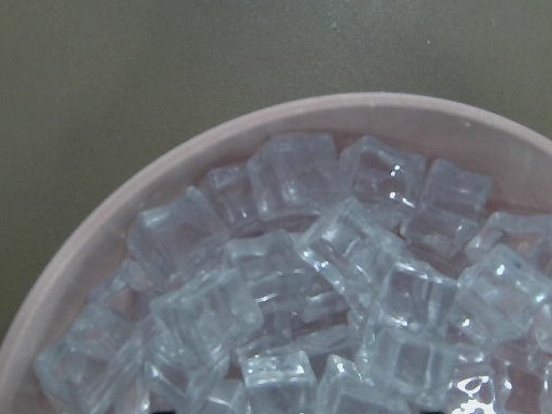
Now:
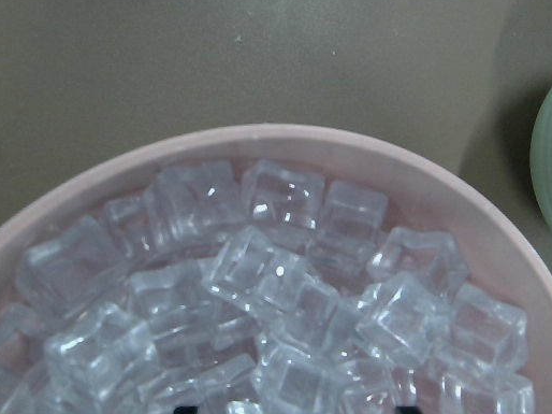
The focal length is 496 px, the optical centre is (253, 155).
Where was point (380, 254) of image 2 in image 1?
[479, 237]
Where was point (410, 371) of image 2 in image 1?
[507, 363]
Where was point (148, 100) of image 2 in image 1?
[245, 82]
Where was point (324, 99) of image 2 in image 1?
[417, 87]
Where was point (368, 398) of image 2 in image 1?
[464, 384]
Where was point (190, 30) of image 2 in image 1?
[288, 16]
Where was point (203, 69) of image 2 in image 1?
[298, 54]
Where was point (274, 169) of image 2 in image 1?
[377, 146]
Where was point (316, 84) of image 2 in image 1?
[409, 72]
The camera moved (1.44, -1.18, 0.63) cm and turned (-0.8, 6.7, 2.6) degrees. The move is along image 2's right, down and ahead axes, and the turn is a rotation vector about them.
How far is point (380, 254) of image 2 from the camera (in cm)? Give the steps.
In image 1: (479, 237)
Lens distortion: small
With the camera's turn undone = (479, 237) rotated by (0.8, -6.7, -2.6) degrees = (415, 218)
Parallax in y = 218 - 254 = -36 px
Pixels from centre = 218 - 155 = 63 px
Depth = (focal length * move down - pixels from centre * move ahead) / parallax = (496 * (-1.18) - 63 * 0.63) / (-36) = (-585.28 - 39.69) / (-36) = -624.97 / (-36) = 17.4 cm
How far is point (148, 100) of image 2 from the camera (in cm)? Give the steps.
In image 1: (245, 82)
Lens distortion: small
With the camera's turn undone = (245, 82) rotated by (0.8, -6.7, -2.6) degrees = (183, 76)
Parallax in x = 183 - 148 = 35 px
Pixels from centre = 183 - 253 = -70 px
Depth = (focal length * move right - pixels from centre * move ahead) / parallax = (496 * 1.44 - (-70) * 0.63) / 35 = (714.24 - (-44.1)) / 35 = 758.34 / 35 = 21.7 cm
